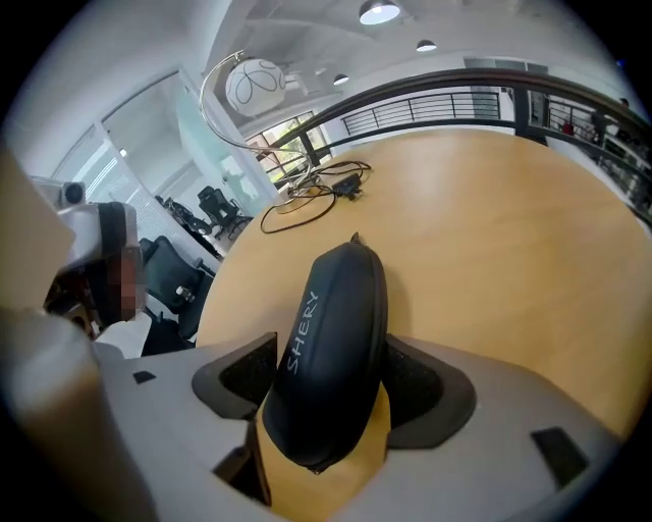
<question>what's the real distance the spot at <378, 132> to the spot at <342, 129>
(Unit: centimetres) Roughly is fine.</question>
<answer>Straight line: 567cm.</answer>
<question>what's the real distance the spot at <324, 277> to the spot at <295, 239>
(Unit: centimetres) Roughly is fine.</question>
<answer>Straight line: 17cm.</answer>
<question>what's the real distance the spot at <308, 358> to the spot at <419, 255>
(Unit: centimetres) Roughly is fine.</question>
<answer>Straight line: 14cm.</answer>
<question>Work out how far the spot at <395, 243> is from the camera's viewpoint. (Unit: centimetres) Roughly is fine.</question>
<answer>It's roughly 17cm from the lens.</answer>
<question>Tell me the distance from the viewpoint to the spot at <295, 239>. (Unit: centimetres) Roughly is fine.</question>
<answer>26cm or so.</answer>
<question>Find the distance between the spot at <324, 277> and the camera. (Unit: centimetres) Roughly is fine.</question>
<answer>It's roughly 11cm from the lens.</answer>
